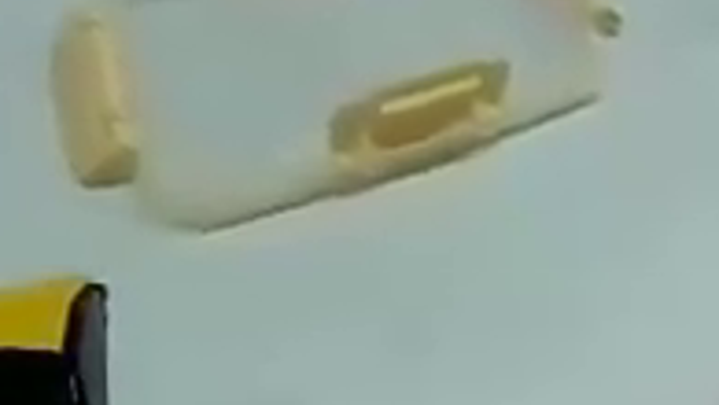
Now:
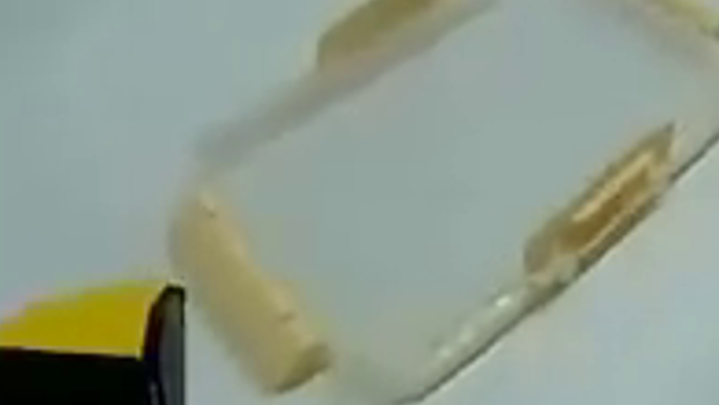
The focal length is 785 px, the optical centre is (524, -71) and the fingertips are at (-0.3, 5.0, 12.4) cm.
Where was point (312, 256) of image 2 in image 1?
[165, 93]
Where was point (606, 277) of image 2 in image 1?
[417, 189]
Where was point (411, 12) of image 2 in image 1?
out of view
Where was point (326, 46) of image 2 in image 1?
out of view
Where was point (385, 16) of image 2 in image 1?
out of view
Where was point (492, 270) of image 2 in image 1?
[310, 146]
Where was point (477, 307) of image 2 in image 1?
[284, 171]
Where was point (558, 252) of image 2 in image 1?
[367, 142]
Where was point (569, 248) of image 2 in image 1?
[379, 144]
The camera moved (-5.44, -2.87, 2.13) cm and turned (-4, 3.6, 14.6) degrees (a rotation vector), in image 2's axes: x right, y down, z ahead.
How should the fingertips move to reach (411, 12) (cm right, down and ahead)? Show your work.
Match in image 1: out of view, so can't triangulate
Depth by eye ≈ 26.7 cm
Right of the camera = (x − centre x) × depth / focal length = (411 − 524) × 26.7 / 785 = -3.8 cm
Down from the camera = (y − centre y) × depth / focal length = (12 − (-71)) × 26.7 / 785 = 2.8 cm
From the fingertips = (right, down, depth) − fingertips = (-3.8, 2.8, 26.7) − (-0.3, 5.0, 12.4) = (-3.5, -2.2, 14.3) cm
Between the fingers? no
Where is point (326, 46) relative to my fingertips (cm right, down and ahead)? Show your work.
Match in image 1: out of view, so can't triangulate
Depth by eye ≈ 24.4 cm
Right of the camera ≈ -6.3 cm
Down from the camera ≈ 3.7 cm
From the fingertips = (right, down, depth) − fingertips = (-6.3, 3.7, 24.4) − (-0.3, 5.0, 12.4) = (-6.0, -1.3, 12.0) cm
Between the fingers? no
